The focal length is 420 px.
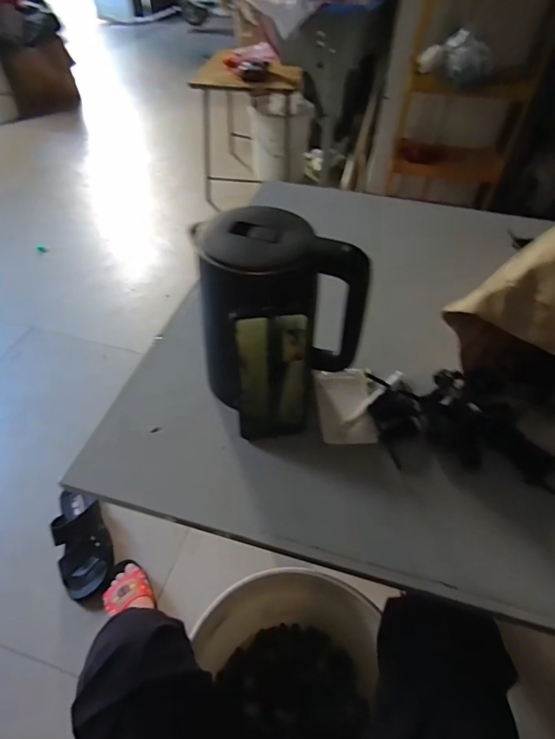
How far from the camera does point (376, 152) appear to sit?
6.326ft

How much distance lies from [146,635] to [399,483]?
1.044 feet

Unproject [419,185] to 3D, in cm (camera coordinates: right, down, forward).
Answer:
(64.3, -83.7, 189.1)

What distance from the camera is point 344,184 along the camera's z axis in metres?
2.24

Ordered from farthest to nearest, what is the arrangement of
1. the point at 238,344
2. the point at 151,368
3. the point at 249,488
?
the point at 151,368
the point at 249,488
the point at 238,344

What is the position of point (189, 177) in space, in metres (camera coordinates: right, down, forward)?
(-0.489, -1.069, 2.319)

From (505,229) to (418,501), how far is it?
0.63 m

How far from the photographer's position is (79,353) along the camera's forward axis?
1.36 meters

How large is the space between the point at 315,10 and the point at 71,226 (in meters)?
1.41

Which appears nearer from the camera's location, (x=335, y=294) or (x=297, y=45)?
(x=335, y=294)

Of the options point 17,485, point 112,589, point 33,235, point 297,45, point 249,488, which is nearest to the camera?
point 249,488

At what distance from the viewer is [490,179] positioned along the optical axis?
1699mm

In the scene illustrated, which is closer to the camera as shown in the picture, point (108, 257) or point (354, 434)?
point (354, 434)

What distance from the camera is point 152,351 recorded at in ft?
1.94

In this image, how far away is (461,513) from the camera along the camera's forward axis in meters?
0.44

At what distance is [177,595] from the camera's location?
0.88m

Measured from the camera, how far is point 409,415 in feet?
1.68

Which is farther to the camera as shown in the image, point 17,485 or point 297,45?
point 297,45

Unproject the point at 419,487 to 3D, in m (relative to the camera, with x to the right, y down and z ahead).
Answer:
(0.157, 0.131, 0.461)

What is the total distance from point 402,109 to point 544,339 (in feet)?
4.71

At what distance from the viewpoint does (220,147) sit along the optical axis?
2524 mm

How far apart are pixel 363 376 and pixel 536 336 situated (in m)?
0.21

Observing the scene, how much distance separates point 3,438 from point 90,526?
0.41 metres
